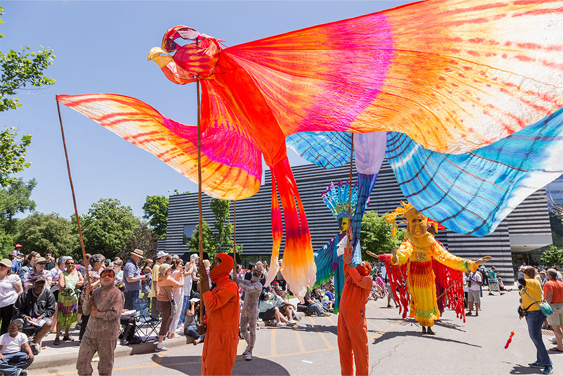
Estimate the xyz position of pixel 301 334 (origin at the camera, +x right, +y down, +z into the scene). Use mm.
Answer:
(517, 3741, 8523)

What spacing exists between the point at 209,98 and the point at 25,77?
6.61 m

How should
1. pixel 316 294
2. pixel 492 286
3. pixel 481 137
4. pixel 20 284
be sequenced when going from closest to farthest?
pixel 481 137 → pixel 20 284 → pixel 316 294 → pixel 492 286

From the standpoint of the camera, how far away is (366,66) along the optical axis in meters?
3.29

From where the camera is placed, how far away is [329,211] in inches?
1287

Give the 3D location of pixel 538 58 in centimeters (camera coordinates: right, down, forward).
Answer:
(222, -112, 288)

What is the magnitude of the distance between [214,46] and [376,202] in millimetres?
28747

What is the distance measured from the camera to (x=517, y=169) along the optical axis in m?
4.55

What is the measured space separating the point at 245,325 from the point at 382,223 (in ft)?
63.1

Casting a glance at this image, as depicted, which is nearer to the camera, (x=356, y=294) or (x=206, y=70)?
(x=206, y=70)

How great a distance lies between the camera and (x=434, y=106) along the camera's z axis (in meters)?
3.34

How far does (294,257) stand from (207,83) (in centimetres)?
251

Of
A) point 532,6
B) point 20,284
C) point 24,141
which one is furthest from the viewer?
point 24,141

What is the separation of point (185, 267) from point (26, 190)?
52.2m

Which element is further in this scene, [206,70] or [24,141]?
[24,141]

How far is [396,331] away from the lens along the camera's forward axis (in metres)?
8.77

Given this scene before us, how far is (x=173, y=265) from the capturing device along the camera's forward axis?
7285 millimetres

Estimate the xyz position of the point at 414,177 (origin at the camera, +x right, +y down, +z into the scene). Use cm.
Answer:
(242, -19, 604)

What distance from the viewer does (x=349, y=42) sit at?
10.4 ft

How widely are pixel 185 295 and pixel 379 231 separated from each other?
1785 cm

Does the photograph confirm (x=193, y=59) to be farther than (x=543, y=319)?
No

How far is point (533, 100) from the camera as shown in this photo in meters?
3.05

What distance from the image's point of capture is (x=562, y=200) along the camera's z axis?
9477 mm
